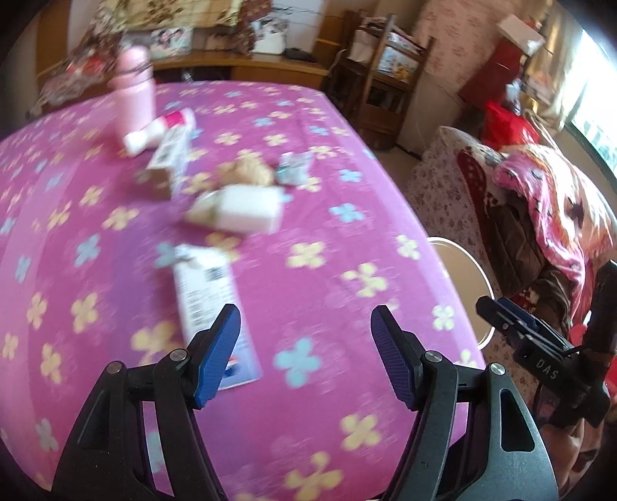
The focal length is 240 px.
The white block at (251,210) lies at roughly 20.6 cm from the camera.
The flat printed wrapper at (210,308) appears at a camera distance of 17.2 cm.
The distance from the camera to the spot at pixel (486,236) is 59.3 cm.
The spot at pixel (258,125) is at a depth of 39.1 cm.
